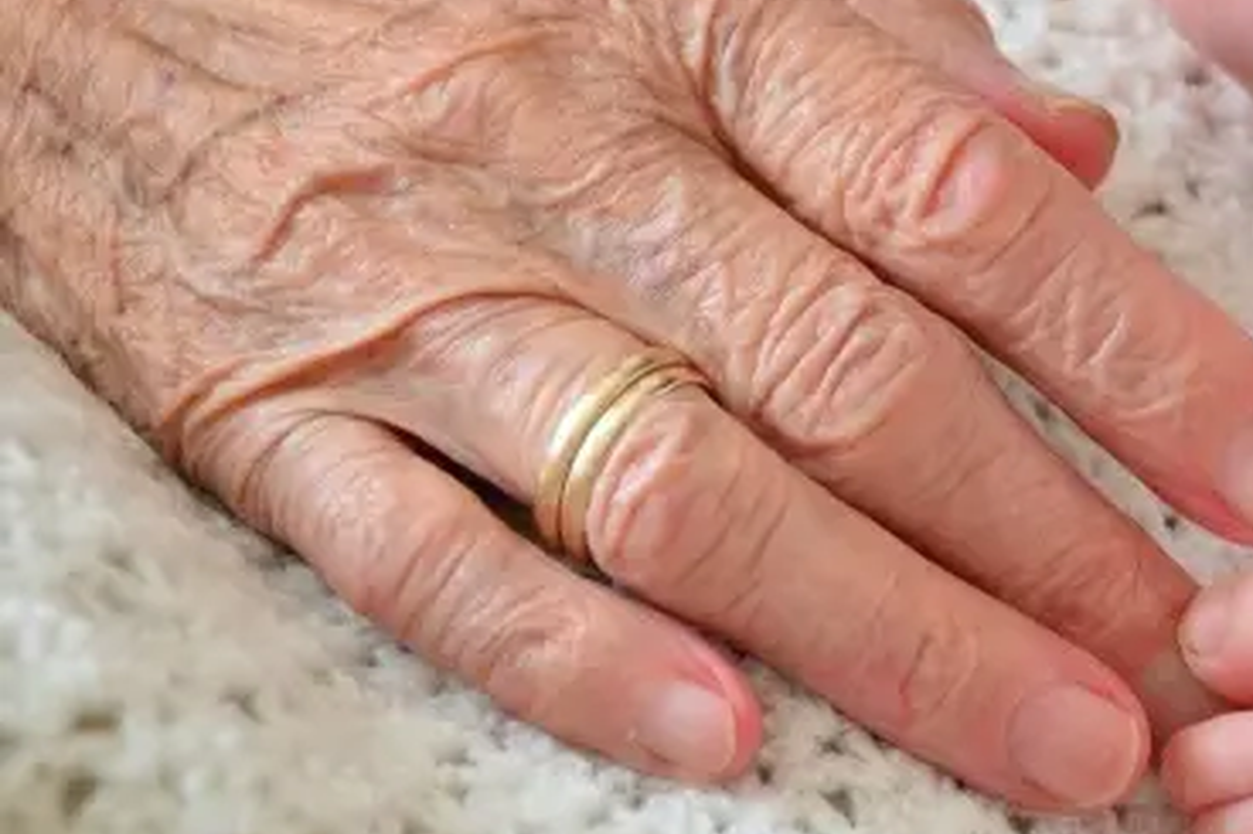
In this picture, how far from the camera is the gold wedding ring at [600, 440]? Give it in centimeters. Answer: 34.0
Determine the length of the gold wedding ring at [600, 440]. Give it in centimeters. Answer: 2.0
